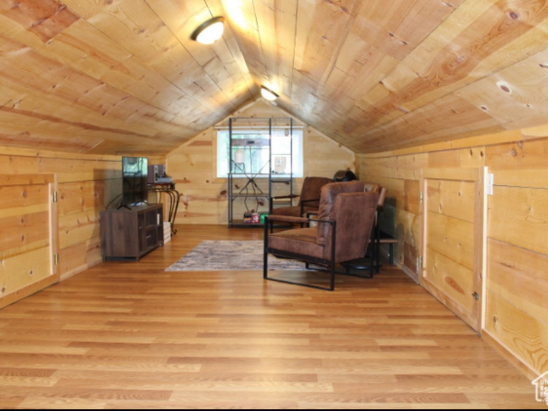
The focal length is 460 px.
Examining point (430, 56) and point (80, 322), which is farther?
point (80, 322)

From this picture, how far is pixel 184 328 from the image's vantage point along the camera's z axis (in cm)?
292

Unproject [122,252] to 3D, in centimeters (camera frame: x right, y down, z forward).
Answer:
(-167, 52, 503)

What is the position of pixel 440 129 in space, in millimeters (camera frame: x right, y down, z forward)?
(1125, -511, 3156)

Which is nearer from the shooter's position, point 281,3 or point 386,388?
point 386,388

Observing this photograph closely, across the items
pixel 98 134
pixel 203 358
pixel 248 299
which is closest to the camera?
pixel 203 358

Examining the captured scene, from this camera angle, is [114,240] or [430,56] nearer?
[430,56]

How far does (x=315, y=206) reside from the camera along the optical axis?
22.0 ft

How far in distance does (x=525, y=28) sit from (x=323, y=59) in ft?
5.58

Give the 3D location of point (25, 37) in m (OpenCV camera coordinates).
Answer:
(-1.17, -0.79, 2.13)

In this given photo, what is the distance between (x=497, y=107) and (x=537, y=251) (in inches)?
26.9

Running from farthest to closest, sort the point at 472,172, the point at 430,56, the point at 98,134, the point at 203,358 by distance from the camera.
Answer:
1. the point at 98,134
2. the point at 472,172
3. the point at 203,358
4. the point at 430,56

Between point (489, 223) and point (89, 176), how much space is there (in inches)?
153

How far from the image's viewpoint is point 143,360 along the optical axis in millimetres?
2398

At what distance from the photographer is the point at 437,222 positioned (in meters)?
3.59

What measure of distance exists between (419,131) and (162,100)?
2.40 meters

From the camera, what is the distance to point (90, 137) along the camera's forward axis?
4.24 m

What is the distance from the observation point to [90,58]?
269 centimetres

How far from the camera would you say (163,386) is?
2107mm

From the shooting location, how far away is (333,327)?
9.68 feet

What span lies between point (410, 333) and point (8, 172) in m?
3.07

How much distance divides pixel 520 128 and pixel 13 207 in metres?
3.42

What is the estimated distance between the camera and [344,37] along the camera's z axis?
95.1 inches
